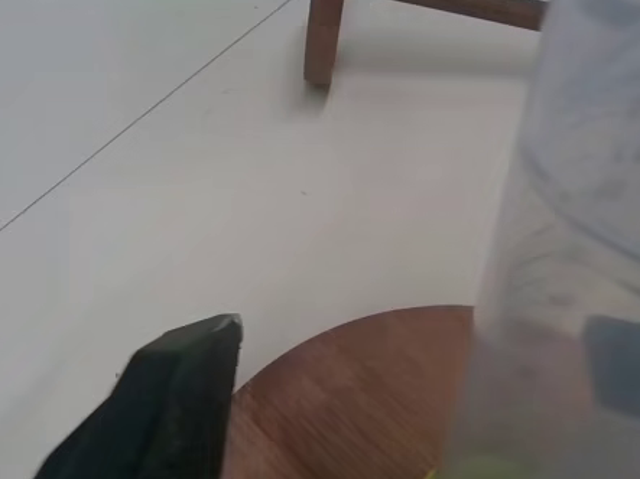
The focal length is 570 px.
depth to the surface at (x=415, y=313): 16.1 cm
the surface at (x=260, y=385) z-depth: 14.7 cm
measured depth of the surface at (x=191, y=87): 28.4 cm
depth to the surface at (x=149, y=458): 6.2 cm
closer: the surface at (x=448, y=344) or the surface at (x=13, y=215): the surface at (x=448, y=344)
range to the surface at (x=299, y=450): 13.3 cm
true distance the surface at (x=448, y=344) to the surface at (x=191, y=87): 19.1 cm
